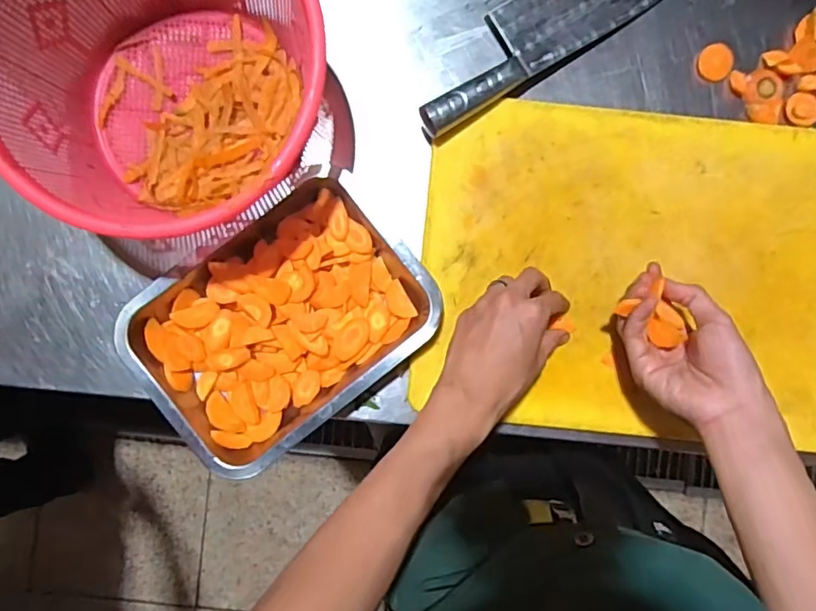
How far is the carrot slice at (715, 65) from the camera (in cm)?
52.2
